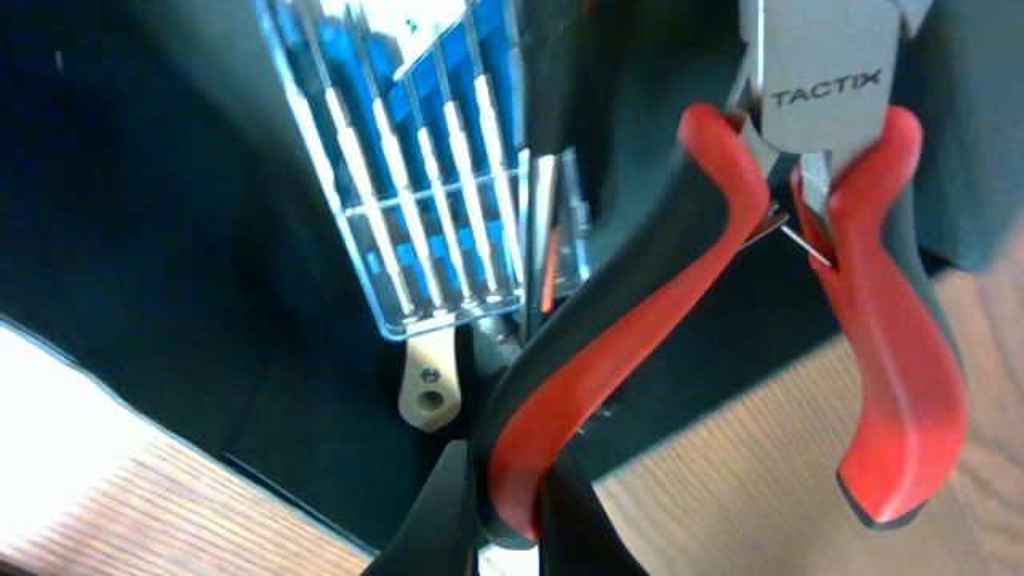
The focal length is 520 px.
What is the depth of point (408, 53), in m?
0.132
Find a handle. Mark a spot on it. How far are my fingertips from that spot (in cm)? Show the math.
Where the fingertips would meet: at (511, 473), depth ≈ 9.5 cm
Handle: at (616, 319), depth ≈ 7.4 cm
Forward = object depth - fingertip depth = 7.4 - 9.5 = -2.1 cm
Right of the fingertips ≈ 1.5 cm
Down from the fingertips ≈ -2.9 cm
Total distance = √(forward² + right² + down²) = √((-2.1)² + 1.5² + (-2.9)²) = 3.9 cm
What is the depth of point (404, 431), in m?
0.197
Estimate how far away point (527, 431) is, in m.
0.078
